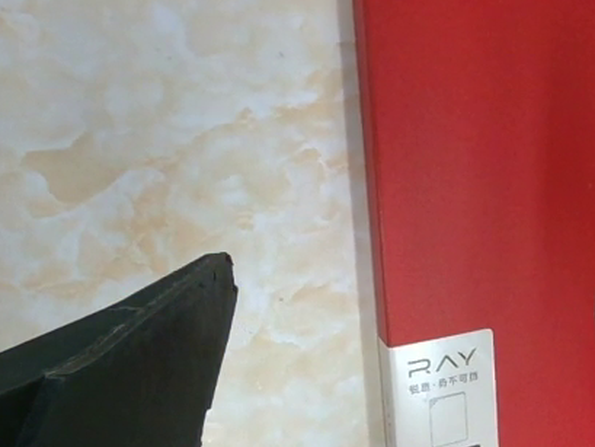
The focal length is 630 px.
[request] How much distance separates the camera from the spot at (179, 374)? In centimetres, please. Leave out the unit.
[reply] 12.6
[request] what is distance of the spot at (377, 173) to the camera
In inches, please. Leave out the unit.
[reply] 12.0
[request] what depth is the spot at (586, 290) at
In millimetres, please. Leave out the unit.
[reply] 336
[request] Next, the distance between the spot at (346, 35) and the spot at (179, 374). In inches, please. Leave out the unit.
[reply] 8.9
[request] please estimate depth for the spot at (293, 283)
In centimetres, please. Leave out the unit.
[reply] 32.7
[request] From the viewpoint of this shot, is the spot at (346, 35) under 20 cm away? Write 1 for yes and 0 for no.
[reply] 0
